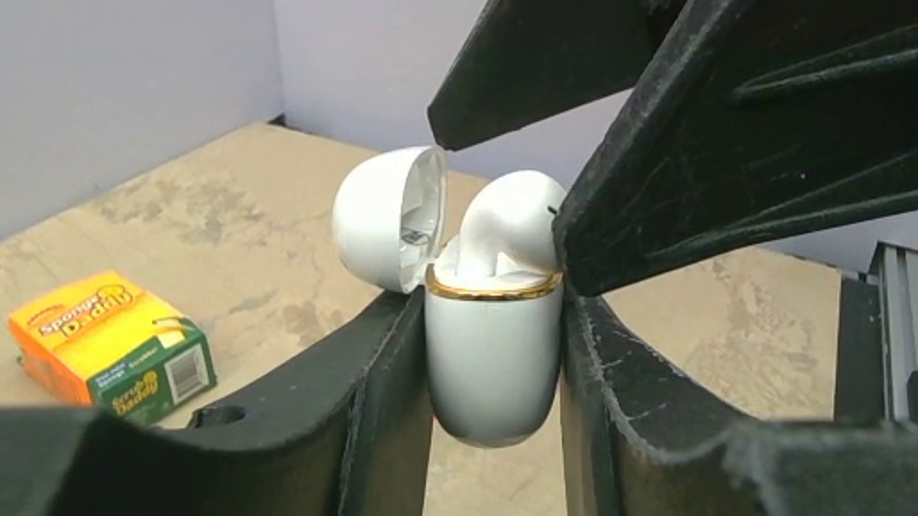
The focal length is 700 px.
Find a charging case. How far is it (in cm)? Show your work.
Pixel: (493, 326)
Opposite edges: (382, 154), (543, 419)
Apparent size = sqrt((543 - 382)^2 + (419 - 154)^2) = 310 px
Actual size: about 5.0 cm
Depth = focal length * actual size / apparent size = 700 * 5.0 / 310 = 11.3 cm
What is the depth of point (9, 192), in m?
0.616
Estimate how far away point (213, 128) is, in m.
0.818
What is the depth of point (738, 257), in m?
0.665
